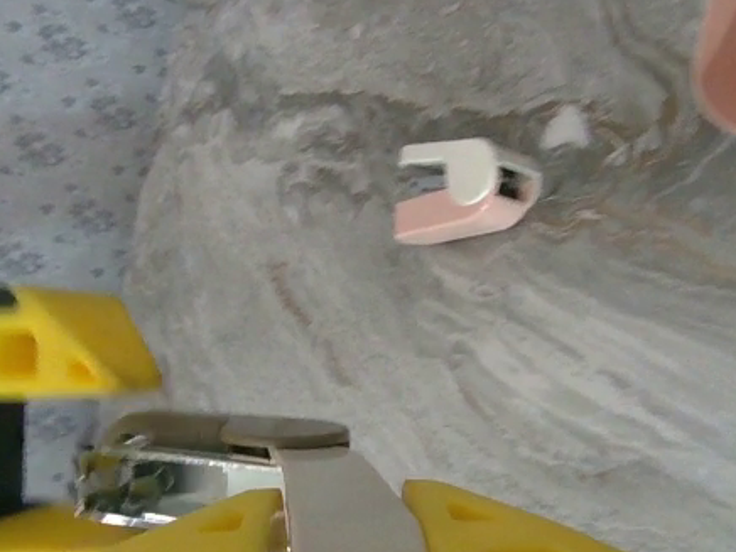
Is the surface at (39, 340) nearer the camera than the surface at (525, 373), or is it the reverse? Format: JSON
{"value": "surface at (39, 340)"}
farther from camera: the surface at (318, 444) or the surface at (684, 510)? Format: JSON
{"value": "surface at (684, 510)"}
Range to the surface at (144, 476)? Answer in centimetres. A rough figure will do. Format: JSON
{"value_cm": 15}
In this image, which is closer: the surface at (554, 149) or the surface at (296, 362)? Format: JSON
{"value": "surface at (554, 149)"}
Can you estimate how far the surface at (296, 362) is from the surface at (684, 510)? Answer in centimetres. A rough figure will do. Format: JSON
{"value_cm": 23}
How much distance lies between the surface at (318, 444) and the surface at (554, 149), point to point? Answer in centimetres. A rough figure will do. Format: JSON
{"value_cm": 18}
Distance, the surface at (144, 476) to the surface at (39, 340)? Answer in centimetres. A rough figure will do. Format: JSON
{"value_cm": 4}
